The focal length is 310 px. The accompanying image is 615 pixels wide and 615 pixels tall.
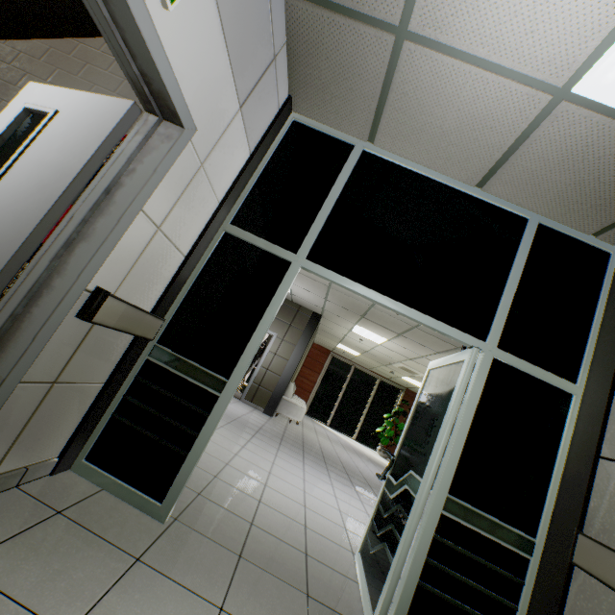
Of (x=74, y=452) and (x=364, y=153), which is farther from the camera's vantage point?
(x=364, y=153)

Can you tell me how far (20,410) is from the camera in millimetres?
1501

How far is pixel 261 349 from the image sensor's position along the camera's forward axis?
1349 cm

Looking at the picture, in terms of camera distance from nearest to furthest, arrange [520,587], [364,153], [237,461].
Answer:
[520,587] → [364,153] → [237,461]

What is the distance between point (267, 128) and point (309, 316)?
23.3 feet

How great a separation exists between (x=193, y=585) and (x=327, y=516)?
2.23m

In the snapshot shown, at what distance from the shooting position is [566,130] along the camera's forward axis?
1929mm

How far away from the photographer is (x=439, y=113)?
2199 mm

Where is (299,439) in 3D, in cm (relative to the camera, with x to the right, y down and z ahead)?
(-20, 318, 739)

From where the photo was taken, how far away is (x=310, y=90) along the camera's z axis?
2510 mm

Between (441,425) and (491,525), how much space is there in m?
0.67

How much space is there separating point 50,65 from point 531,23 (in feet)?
12.2

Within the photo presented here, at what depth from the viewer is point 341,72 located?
225cm

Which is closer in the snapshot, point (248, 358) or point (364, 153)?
point (248, 358)

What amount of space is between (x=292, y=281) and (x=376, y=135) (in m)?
1.45

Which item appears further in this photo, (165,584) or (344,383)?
(344,383)

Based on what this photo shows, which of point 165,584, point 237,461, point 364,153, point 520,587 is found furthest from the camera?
point 237,461

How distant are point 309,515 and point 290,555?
1.00 metres

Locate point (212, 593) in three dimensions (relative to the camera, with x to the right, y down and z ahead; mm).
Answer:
(-504, 1522, 1637)

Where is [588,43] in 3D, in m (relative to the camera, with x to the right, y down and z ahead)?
(1.41, -1.32, 1.54)

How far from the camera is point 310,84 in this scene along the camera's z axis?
2.46 m

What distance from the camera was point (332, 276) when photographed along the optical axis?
2.42 m

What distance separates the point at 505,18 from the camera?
1.60 m
